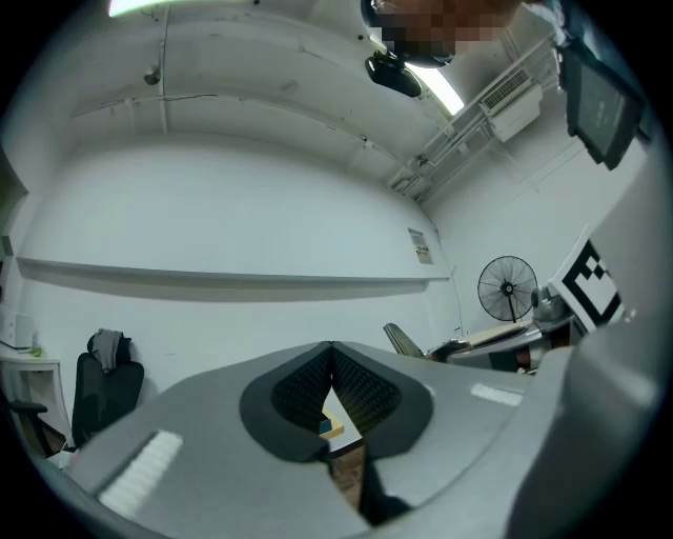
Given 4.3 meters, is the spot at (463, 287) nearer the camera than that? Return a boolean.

true

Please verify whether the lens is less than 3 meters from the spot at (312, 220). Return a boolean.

true

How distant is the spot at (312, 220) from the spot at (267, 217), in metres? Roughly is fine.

That's roughly 0.4 meters.

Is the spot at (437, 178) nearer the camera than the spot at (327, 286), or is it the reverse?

Looks like the spot at (327, 286).

